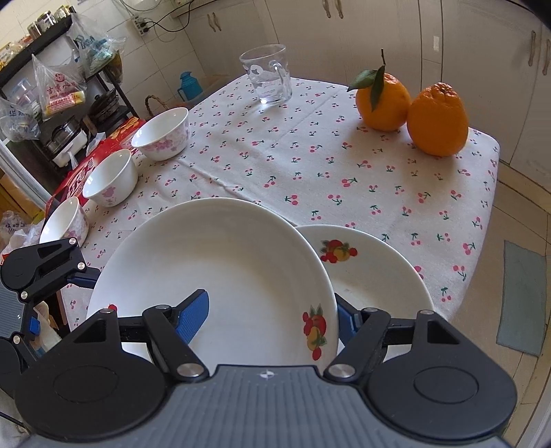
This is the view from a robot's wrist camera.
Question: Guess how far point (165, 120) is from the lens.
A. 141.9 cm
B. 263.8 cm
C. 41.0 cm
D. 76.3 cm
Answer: C. 41.0 cm

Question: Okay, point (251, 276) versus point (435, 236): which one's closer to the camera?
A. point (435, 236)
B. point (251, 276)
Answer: B. point (251, 276)

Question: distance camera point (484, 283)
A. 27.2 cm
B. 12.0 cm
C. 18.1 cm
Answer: C. 18.1 cm

